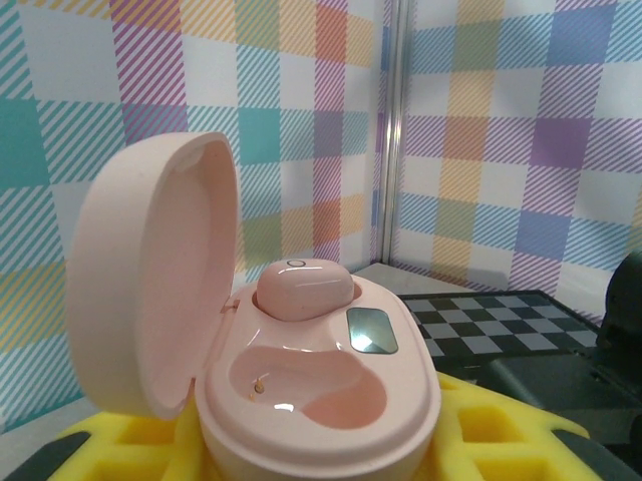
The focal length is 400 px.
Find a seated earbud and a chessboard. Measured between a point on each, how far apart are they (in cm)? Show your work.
Seated earbud: at (297, 290), depth ≈ 8.1 cm
Chessboard: at (468, 328), depth ≈ 56.7 cm
Offset in the image plane ≈ 25.3 cm
Depth offset = 56.7 − 8.1 = 48.6 cm
Total distance = √(offset in the image plane² + depth offset²) = √(25.3² + 48.6²) = 54.8 cm
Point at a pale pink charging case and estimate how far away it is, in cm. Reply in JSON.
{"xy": [295, 405], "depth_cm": 6.0}
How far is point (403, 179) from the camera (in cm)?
93.8
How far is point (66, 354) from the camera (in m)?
0.47
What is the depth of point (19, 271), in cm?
42.2
